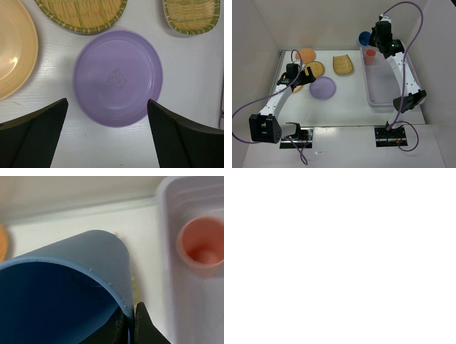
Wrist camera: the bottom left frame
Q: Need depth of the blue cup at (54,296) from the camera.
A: Measured from the camera, the blue cup at (54,296) is 18.9 centimeters away.
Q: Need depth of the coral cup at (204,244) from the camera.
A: Measured from the camera, the coral cup at (204,244) is 48.7 centimeters away.
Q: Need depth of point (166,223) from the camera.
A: Measured from the camera, point (166,223) is 44.4 centimeters away.
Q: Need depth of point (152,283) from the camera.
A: Measured from the camera, point (152,283) is 52.9 centimeters away.
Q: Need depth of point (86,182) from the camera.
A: Measured from the camera, point (86,182) is 57.1 centimeters away.
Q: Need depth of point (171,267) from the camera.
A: Measured from the camera, point (171,267) is 41.4 centimeters away.
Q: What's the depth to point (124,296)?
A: The camera sees point (124,296) at a depth of 12.6 centimeters.
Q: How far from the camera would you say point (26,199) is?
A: Seen from the camera, point (26,199) lies at a depth of 65.1 centimeters.
